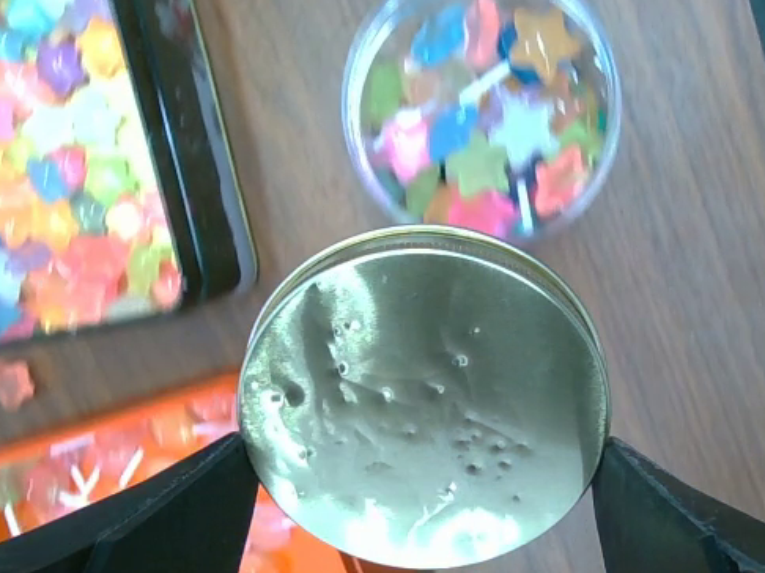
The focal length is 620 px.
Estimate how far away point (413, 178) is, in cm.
19.8
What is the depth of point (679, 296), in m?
0.242
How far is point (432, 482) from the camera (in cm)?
13.0
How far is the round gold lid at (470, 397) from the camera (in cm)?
12.6
